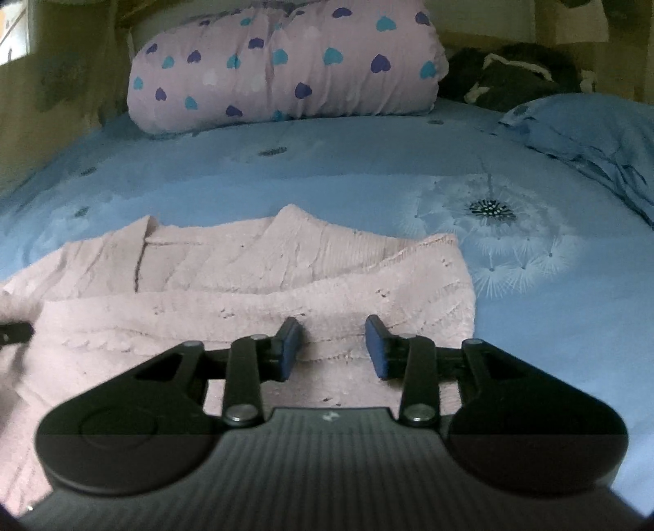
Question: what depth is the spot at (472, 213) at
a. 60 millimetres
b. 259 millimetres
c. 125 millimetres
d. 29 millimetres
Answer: b. 259 millimetres

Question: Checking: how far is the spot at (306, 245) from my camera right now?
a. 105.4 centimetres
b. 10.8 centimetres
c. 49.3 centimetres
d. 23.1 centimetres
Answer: d. 23.1 centimetres

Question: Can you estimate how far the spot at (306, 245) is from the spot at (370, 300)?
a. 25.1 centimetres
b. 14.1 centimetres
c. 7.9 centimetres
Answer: c. 7.9 centimetres

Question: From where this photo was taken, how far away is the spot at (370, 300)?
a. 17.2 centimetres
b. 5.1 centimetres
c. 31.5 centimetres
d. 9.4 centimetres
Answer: a. 17.2 centimetres

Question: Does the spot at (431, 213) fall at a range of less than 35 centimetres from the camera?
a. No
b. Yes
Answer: b. Yes

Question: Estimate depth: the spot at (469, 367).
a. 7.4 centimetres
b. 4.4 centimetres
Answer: a. 7.4 centimetres

